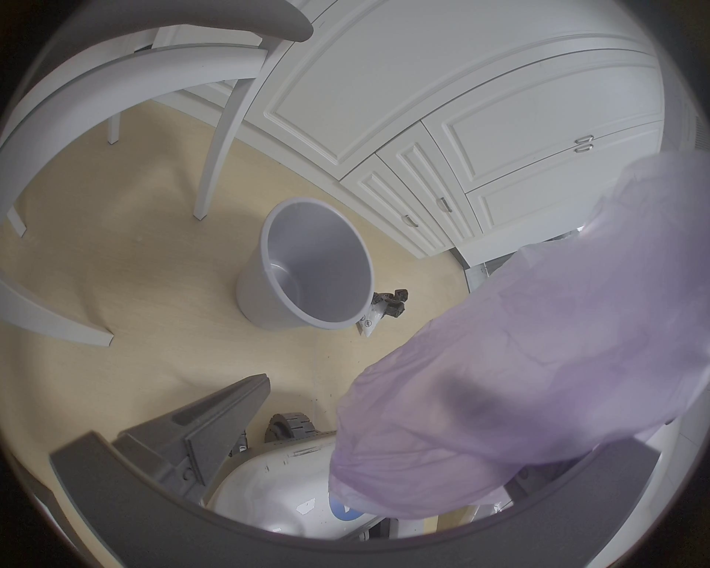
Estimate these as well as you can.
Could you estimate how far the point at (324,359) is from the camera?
Around 520mm
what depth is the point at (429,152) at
Around 549mm
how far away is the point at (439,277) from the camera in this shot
Around 1518mm
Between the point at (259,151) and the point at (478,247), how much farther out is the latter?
Around 1487mm
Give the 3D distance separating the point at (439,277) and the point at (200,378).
Around 1608mm
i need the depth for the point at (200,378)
Around 291mm
